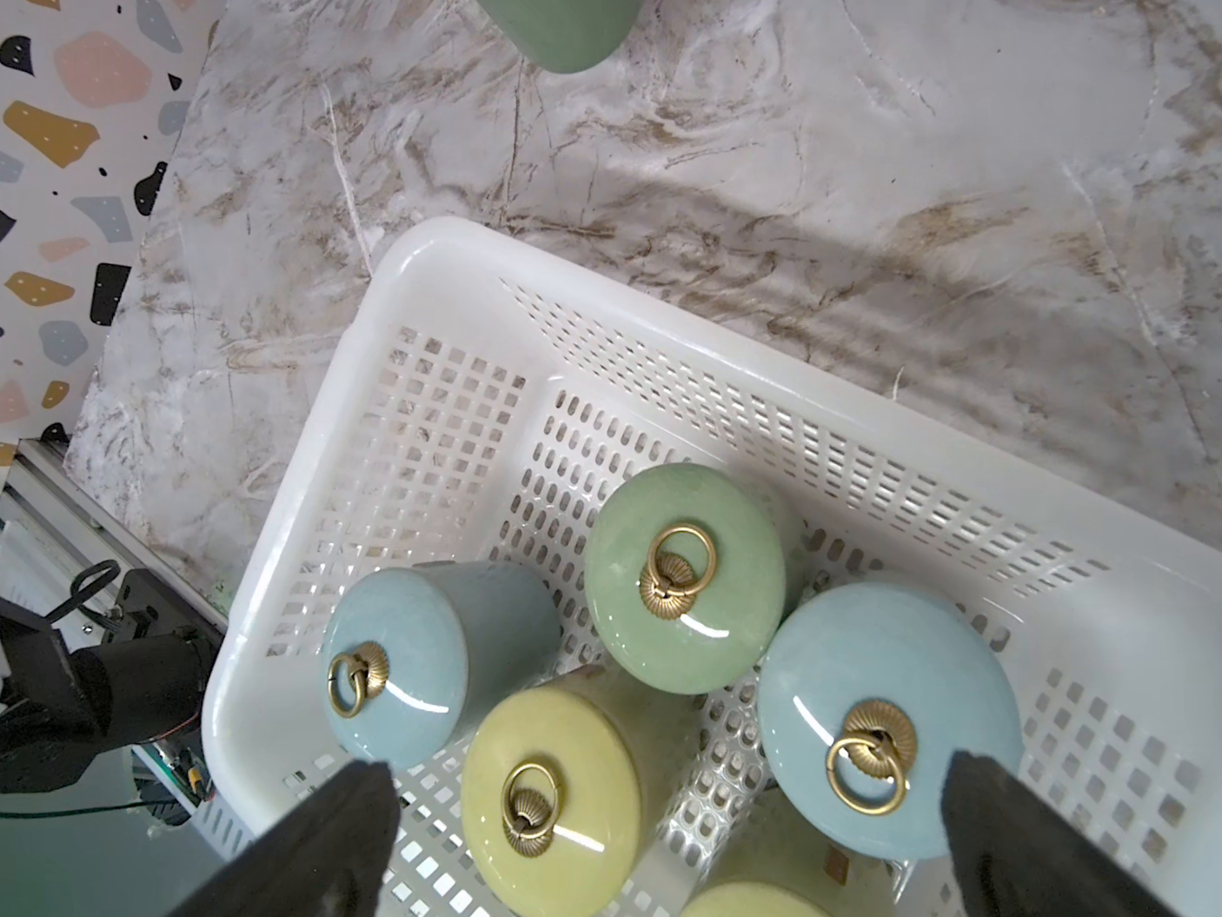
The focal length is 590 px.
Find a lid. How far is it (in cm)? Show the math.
Location: (879, 659)
Edges: (801, 811), (964, 624)
Size in the image = √((964 - 801)² + (811 - 624)²) = 248 px
True size ≈ 7.7 cm
Depth = focal length × true size / size in the image = 590 × 7.7 / 248 = 18.3 cm
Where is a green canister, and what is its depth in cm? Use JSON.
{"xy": [792, 908], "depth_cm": 19.2}
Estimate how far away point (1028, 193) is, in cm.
27.1
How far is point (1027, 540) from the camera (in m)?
0.189
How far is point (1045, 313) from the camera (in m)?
0.264
